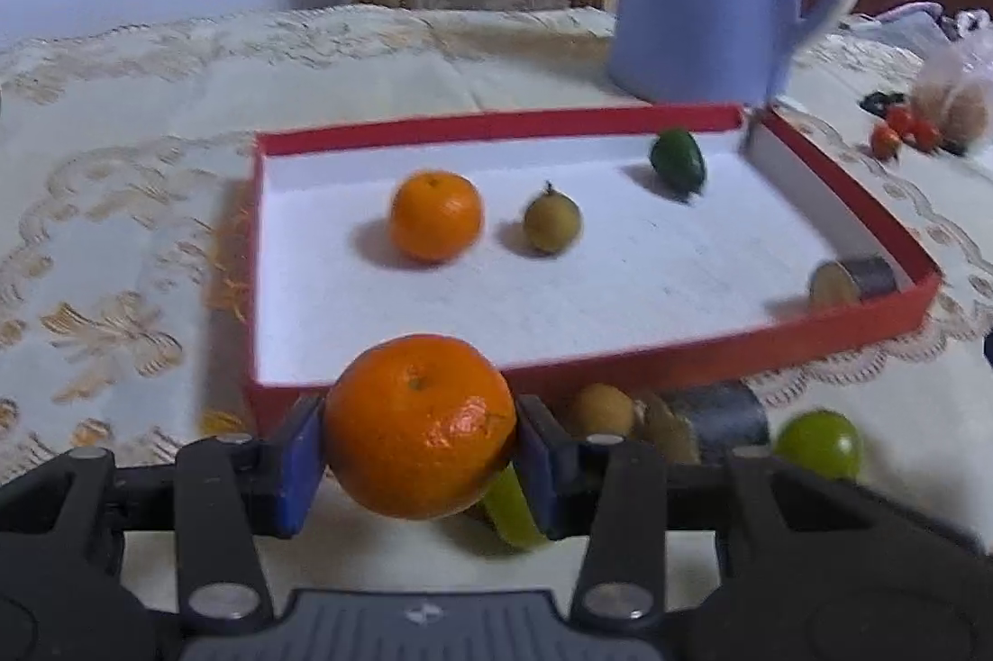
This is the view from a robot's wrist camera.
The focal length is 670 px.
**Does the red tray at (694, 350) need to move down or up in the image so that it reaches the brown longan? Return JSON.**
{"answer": "up"}

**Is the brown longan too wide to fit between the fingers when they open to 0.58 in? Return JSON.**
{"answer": true}

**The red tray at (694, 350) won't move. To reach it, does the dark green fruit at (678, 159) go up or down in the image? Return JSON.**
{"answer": "down"}

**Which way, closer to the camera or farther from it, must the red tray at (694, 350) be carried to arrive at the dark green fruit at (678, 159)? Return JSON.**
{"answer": "farther"}

